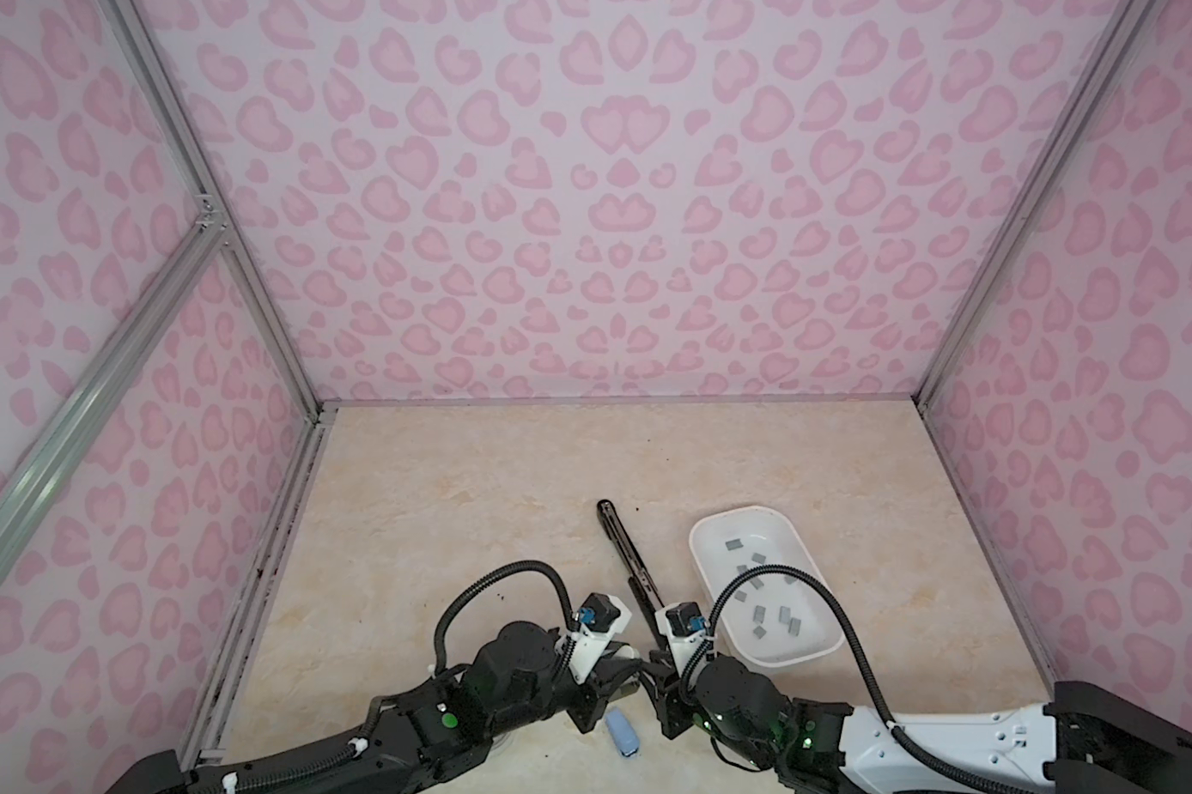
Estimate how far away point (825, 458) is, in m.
1.150
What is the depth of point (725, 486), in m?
1.108
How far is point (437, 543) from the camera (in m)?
1.038
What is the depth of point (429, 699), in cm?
60.9
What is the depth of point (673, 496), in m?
1.095
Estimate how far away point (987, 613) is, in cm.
95.8
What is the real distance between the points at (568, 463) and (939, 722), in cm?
72.8
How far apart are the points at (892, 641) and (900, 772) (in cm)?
41.6
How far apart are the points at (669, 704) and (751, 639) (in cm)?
26.7
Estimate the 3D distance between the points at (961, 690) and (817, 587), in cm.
39.0
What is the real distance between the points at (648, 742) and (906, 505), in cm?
59.4
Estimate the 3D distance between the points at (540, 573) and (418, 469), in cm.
59.7
